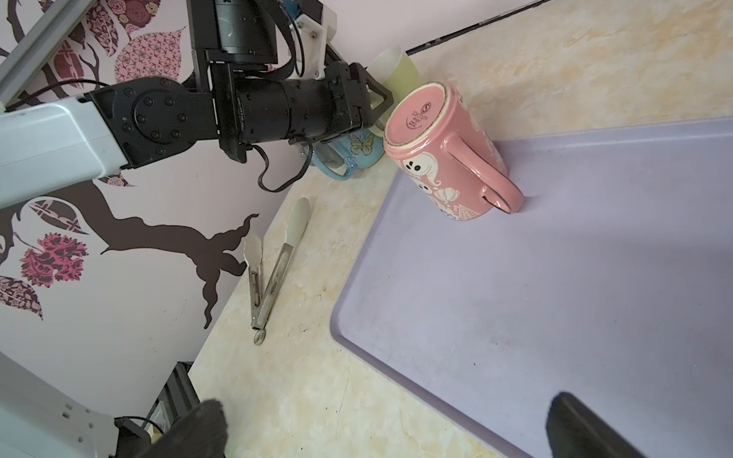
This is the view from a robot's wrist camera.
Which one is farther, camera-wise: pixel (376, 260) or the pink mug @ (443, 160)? Pixel (376, 260)
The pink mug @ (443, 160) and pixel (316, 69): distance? Approx. 19.0 centimeters
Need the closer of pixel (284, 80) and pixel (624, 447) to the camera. Pixel (624, 447)
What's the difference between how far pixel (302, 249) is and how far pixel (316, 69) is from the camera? Approx. 22.0 centimeters
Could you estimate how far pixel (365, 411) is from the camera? Approx. 35.0 centimeters
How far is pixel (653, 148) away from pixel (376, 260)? Approx. 30.8 centimeters
